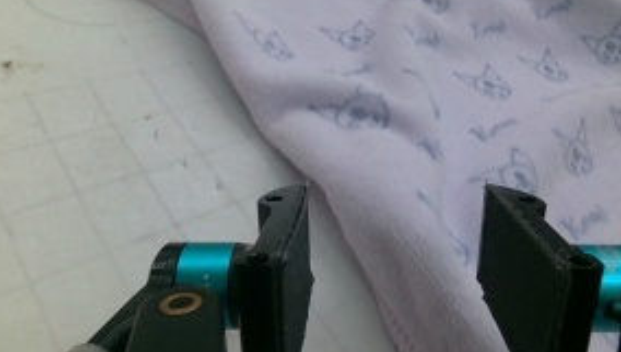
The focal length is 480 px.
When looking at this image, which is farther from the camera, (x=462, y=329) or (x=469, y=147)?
(x=469, y=147)

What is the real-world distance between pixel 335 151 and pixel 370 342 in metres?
0.063

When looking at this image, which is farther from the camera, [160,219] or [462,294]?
[160,219]

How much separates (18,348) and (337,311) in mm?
80

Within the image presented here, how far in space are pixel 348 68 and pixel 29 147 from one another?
12.1 cm

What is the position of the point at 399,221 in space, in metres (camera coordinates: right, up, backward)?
(0.025, -0.013, -0.129)

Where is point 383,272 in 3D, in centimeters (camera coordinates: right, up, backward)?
(2.1, -2.7, -13.1)

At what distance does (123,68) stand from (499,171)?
0.500ft

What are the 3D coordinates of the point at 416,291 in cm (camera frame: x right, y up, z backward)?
(2.7, -3.0, -11.8)

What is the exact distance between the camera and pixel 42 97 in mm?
171

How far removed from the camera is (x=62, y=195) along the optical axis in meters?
0.146

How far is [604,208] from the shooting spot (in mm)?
193

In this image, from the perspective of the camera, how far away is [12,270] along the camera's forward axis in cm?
12.8

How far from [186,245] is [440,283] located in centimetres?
6.4

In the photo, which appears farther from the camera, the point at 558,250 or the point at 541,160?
the point at 541,160

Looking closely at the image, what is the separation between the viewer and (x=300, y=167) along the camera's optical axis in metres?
0.165

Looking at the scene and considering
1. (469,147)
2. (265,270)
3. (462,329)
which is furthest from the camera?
(469,147)

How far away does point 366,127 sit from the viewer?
178mm

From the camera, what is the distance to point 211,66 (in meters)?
0.203

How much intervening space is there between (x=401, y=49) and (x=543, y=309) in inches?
6.47

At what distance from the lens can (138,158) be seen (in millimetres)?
161

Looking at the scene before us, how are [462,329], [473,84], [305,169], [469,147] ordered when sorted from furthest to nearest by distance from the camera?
[473,84] → [469,147] → [305,169] → [462,329]

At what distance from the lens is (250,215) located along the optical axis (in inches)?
6.08
